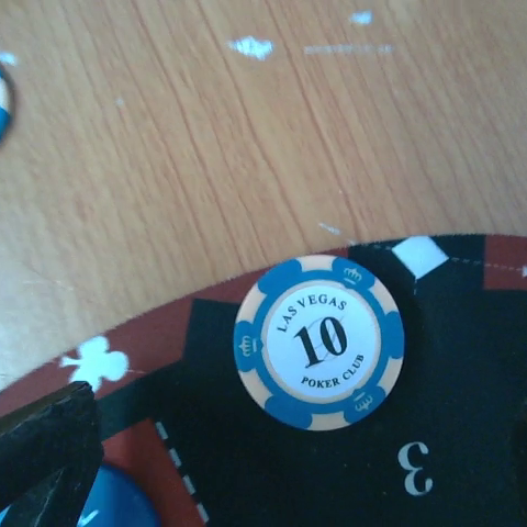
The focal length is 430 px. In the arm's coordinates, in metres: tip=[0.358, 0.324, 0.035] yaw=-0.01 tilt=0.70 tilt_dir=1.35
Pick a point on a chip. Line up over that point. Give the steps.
Chip: at (320, 332)
Going straight down, the gripper lands at: (310, 407)
Gap right in the image ≈ 0.003 m
Gap up in the image ≈ 0.016 m
Image right, in the arm's axes = (cos(yaw), sin(yaw)) = (cos(-0.01), sin(-0.01)) = (1.000, -0.010)
Image up, in the arm's axes = (-sin(yaw), cos(yaw)) = (0.010, 1.000)
Move = gap right × image right + gap up × image up = 0.003 × (1.000, -0.010) + 0.016 × (0.010, 1.000) = (0.003, 0.016) m
New position = tip + move = (0.358, 0.324) + (0.003, 0.016) = (0.361, 0.340) m
Distance to move = √(0.003² + 0.016²) = 0.016 m
Already lined up (within 0.02 m)? 0.016 < 0.02, so yes
